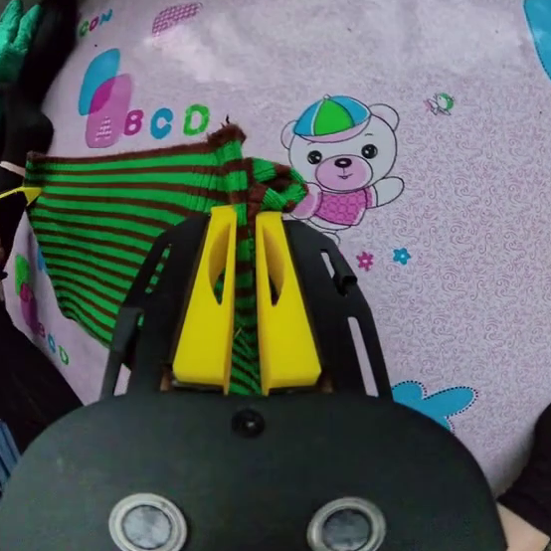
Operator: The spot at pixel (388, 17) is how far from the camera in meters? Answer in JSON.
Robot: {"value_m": 0.151}
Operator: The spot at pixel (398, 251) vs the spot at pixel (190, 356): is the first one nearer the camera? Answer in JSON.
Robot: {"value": false}
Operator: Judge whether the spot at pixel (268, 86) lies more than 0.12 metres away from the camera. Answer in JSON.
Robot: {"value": true}
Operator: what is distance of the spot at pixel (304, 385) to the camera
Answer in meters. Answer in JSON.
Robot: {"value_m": 0.068}
